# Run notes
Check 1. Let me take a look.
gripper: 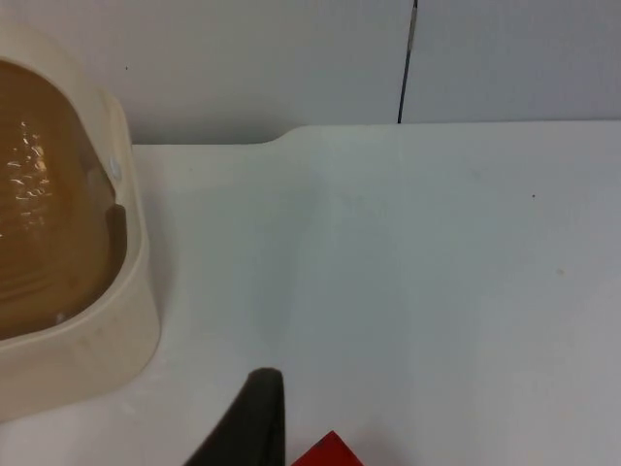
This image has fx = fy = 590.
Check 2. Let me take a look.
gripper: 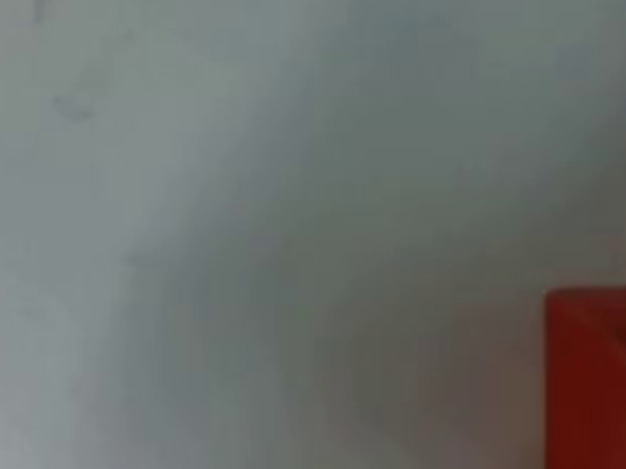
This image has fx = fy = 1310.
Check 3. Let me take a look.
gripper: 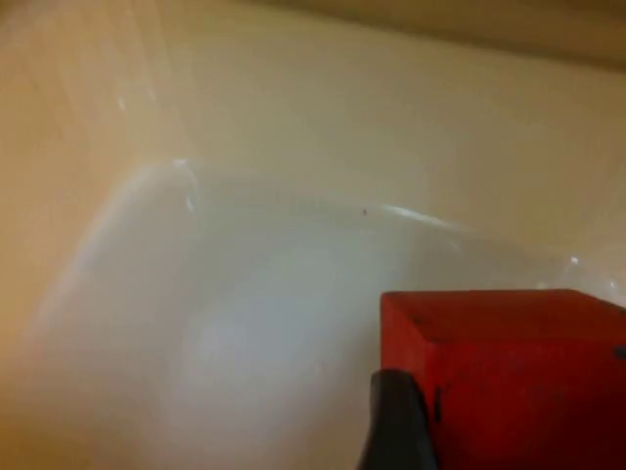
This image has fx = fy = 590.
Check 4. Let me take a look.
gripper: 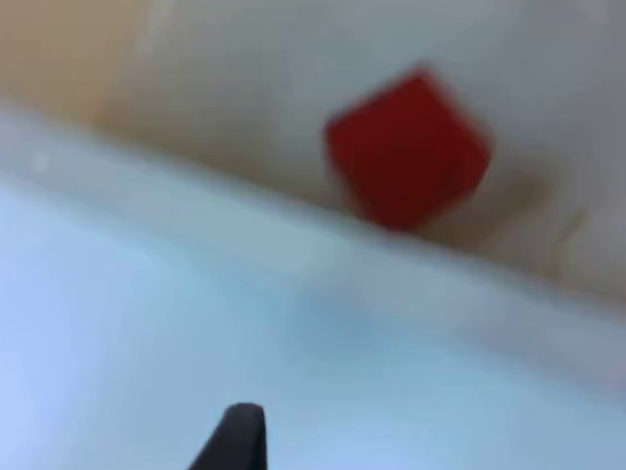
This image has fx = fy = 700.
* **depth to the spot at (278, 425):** 30.4 centimeters
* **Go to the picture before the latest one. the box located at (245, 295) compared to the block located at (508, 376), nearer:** The block
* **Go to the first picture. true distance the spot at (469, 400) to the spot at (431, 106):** 33.9 centimeters
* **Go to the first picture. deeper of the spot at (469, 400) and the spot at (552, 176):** The spot at (552, 176)
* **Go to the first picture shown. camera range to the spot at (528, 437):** 46.3 centimeters
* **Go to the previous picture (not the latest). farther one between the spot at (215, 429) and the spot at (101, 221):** The spot at (101, 221)
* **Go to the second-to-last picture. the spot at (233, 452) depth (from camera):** 26.7 centimeters
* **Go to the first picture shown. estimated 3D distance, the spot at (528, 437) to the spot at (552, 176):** 29.3 centimeters
